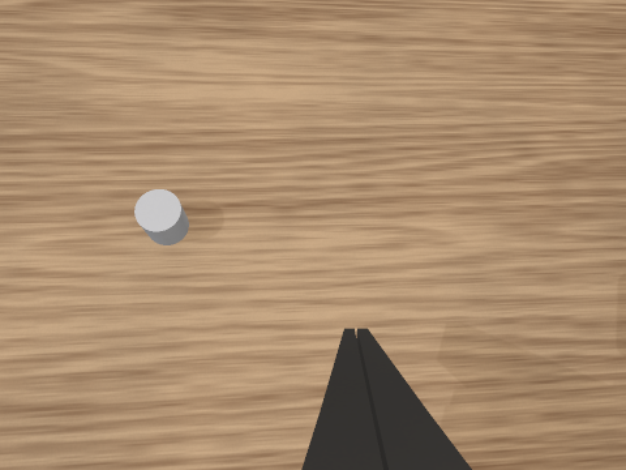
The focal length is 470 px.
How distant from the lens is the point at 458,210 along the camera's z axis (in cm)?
21.1

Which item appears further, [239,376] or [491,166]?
[491,166]

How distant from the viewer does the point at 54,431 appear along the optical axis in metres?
0.171

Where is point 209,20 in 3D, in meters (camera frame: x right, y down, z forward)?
(-0.051, -0.105, 0.230)

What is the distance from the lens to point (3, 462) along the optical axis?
0.166 meters

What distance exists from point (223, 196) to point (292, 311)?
58mm

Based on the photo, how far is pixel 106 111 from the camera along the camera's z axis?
211 mm

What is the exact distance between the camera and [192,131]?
0.211m

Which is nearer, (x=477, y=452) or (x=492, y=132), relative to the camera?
(x=477, y=452)

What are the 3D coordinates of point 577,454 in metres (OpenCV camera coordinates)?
(0.104, 0.086, 0.184)

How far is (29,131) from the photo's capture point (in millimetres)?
204

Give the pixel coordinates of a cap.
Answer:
[162, 217]

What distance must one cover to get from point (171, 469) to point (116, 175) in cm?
11.9

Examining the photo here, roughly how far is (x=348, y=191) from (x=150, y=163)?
8.7 centimetres

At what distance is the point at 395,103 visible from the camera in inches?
8.87

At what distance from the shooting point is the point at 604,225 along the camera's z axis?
0.708 ft
